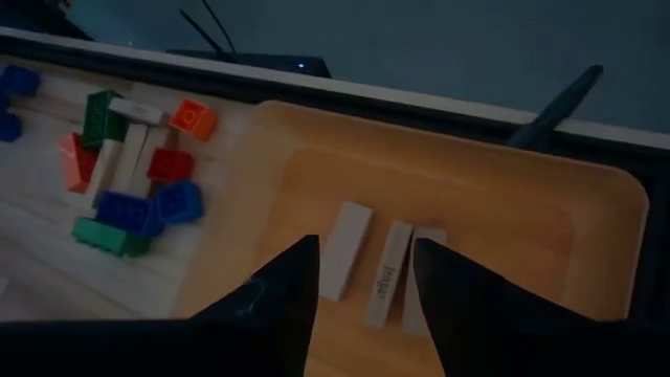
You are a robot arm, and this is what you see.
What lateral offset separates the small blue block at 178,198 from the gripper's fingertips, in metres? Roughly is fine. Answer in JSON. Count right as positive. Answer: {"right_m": -0.16}
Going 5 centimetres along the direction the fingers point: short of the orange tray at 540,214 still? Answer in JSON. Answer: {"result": true}
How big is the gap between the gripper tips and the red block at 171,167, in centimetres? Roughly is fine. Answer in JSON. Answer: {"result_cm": 27}
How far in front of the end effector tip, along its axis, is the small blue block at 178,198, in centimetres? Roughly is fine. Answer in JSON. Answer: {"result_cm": 19}
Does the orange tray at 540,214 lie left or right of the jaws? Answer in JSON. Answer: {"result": "right"}
